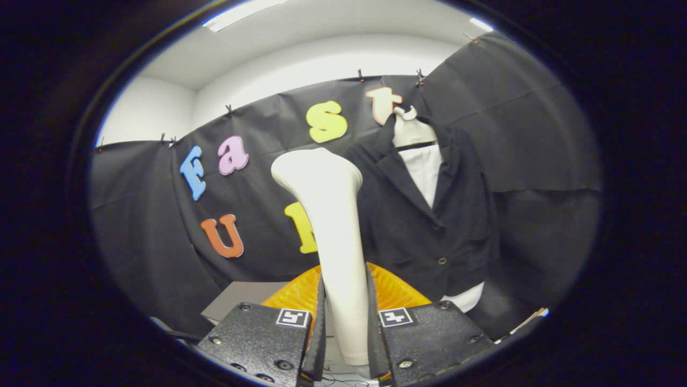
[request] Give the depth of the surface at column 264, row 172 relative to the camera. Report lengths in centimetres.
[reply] 80 centimetres
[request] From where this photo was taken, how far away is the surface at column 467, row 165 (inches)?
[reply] 15 inches
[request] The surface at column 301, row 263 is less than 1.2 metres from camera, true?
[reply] Yes
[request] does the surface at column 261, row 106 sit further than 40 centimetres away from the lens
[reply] Yes
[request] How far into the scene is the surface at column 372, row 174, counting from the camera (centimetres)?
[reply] 42 centimetres
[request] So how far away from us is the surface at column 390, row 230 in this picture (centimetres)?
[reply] 40 centimetres
